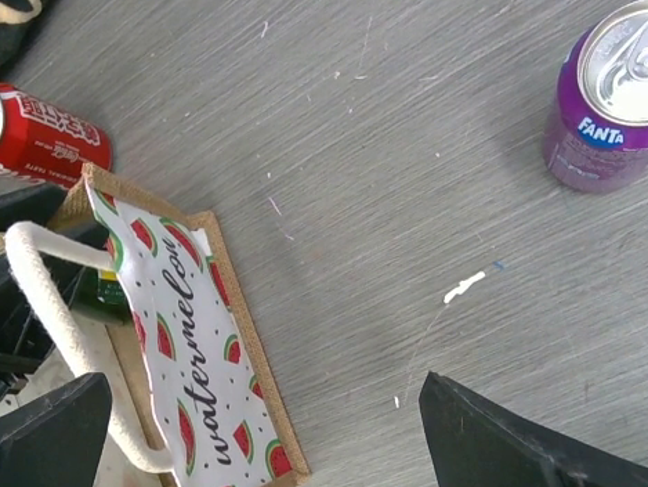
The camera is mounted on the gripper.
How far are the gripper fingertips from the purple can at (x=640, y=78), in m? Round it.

Approx. 0.22 meters.

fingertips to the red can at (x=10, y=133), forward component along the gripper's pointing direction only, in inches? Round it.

Approx. 10 inches.

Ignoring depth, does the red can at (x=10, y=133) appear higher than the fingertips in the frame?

Yes.

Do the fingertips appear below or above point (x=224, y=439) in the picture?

Above.

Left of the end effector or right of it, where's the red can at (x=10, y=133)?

Left.

